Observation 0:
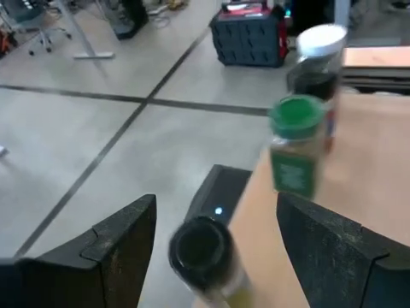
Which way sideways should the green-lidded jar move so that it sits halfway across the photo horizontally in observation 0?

Left.

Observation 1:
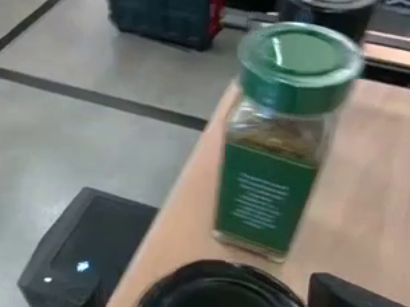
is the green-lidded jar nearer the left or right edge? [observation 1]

Right.

